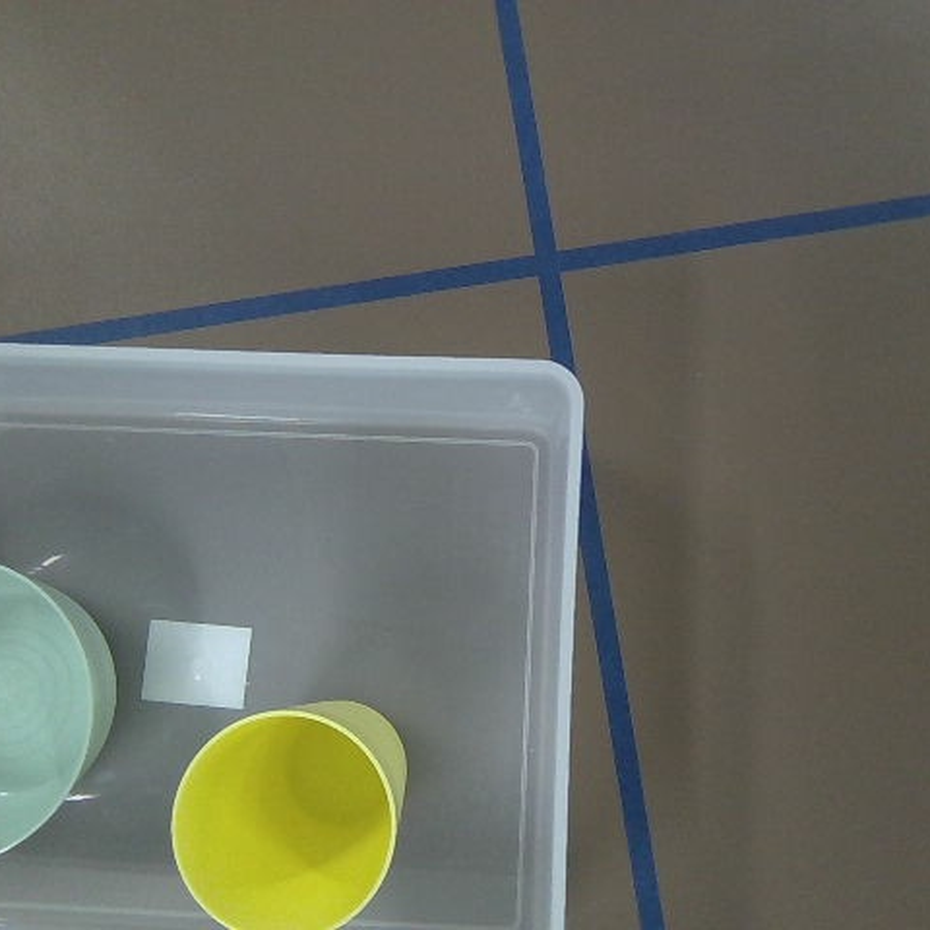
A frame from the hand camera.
Query: To bring the yellow cup at x=287, y=805 to the mint-green bowl at x=16, y=686, should the robot move it toward the left or the right side of the image?
Result: left
Query: Horizontal direction for moving the mint-green bowl at x=16, y=686 to the small white label at x=196, y=663? (left/right)
Result: right
Query: For the small white label at x=196, y=663 to reach the yellow cup at x=287, y=805, which vertical direction in the image does it need to move?
Result: down
